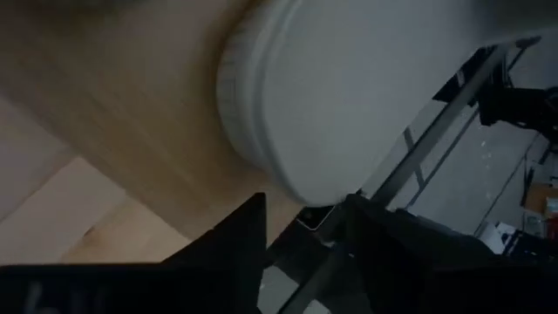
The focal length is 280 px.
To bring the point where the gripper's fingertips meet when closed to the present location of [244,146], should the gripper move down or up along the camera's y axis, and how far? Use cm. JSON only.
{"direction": "up", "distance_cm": 2.3}

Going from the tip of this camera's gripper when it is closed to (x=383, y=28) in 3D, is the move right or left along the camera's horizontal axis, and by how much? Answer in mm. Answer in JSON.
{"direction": "right", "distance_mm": 29}

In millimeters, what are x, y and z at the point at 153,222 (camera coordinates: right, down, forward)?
(-114, 57, 253)

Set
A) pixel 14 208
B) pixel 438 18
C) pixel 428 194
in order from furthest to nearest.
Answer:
pixel 428 194, pixel 14 208, pixel 438 18

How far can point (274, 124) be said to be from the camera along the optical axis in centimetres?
8.8

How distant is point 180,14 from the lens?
0.09 meters

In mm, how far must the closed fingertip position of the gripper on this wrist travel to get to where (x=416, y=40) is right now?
86

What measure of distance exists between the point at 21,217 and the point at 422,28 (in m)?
0.27

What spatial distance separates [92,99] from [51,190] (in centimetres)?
16.6

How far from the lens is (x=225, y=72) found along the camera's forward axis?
94 millimetres

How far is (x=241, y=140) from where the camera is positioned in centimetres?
10.0

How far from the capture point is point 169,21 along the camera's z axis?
0.288ft

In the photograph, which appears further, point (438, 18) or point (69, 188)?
point (69, 188)

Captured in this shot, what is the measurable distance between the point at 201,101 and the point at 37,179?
6.86 inches

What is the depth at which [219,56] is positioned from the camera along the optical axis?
0.325ft

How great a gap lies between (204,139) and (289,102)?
0.04 meters

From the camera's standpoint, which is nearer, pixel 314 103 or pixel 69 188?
pixel 314 103

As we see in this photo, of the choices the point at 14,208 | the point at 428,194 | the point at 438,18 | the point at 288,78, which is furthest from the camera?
the point at 428,194

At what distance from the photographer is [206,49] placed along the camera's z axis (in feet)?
0.31

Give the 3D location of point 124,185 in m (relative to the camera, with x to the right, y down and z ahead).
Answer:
(-0.054, 0.009, 0.096)

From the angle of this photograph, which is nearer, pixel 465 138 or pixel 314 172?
pixel 314 172

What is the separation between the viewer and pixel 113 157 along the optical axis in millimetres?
92

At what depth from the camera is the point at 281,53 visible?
0.276 ft

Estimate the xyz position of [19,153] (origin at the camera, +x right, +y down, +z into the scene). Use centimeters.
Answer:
(-17.5, -0.4, 18.7)

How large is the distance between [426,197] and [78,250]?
241.7 centimetres

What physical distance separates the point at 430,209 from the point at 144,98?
263.0 centimetres

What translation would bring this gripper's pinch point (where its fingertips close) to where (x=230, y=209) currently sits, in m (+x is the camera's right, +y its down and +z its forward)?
(-0.032, 0.003, 0.015)
